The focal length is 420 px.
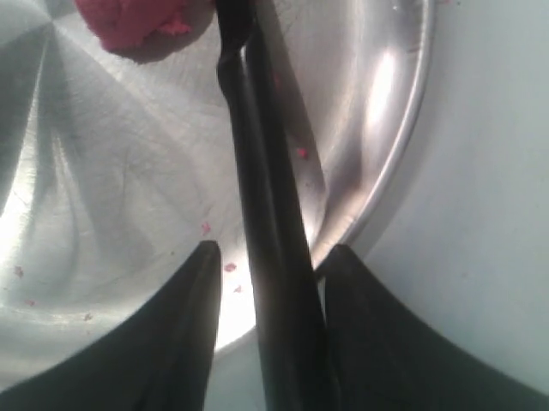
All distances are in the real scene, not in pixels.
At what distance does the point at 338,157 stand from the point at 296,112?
0.021m

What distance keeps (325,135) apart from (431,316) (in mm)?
69

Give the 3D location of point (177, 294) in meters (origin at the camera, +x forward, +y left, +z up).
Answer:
(0.093, 0.021, -0.024)

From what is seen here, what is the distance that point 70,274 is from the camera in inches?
5.86

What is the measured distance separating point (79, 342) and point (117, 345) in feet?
0.275

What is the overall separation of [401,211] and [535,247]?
0.044 m

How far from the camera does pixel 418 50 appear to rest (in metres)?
0.143

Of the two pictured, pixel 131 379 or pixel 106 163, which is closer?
pixel 131 379

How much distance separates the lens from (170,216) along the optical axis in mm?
147

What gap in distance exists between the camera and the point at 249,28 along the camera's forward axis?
5.15 inches

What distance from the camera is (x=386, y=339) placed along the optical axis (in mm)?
73

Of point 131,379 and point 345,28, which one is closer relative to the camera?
point 131,379

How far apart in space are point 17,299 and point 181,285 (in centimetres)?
8.9

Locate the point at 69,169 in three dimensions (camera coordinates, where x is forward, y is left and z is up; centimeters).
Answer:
(15.2, 7.3, 0.5)

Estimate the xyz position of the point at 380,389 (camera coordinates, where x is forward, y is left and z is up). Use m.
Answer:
(0.067, -0.017, -0.032)

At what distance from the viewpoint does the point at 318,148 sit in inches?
5.65

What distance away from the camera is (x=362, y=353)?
0.080m

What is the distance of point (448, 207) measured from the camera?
14.1cm

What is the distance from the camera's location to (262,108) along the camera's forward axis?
12.1 cm

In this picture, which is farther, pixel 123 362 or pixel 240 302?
pixel 240 302

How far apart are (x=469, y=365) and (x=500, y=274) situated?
0.285 feet
